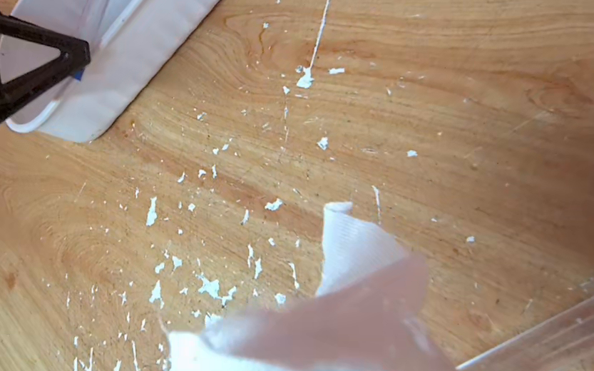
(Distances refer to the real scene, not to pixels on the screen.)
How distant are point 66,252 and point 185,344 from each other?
1.103 feet

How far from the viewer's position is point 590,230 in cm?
21.8

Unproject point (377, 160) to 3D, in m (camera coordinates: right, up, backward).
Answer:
(0.040, 0.014, -0.267)

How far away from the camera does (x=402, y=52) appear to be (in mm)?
277

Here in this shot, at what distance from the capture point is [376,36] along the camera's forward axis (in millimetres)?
288

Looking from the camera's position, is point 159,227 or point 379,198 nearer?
point 379,198

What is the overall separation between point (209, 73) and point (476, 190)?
0.198 metres

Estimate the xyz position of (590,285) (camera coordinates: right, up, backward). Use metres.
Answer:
(0.109, -0.034, -0.214)

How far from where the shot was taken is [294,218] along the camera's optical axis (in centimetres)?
28.2

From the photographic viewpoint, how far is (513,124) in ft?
0.792

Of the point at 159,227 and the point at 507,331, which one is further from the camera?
the point at 159,227

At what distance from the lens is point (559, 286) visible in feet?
0.715

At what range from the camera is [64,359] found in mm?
341

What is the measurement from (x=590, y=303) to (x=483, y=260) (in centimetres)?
3.8

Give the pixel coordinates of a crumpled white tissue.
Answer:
(354, 333)

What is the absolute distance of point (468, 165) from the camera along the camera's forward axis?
0.246m

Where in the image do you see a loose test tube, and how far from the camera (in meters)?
[562, 345], 0.213 meters

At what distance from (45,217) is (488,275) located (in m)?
0.350

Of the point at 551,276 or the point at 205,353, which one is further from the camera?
the point at 551,276
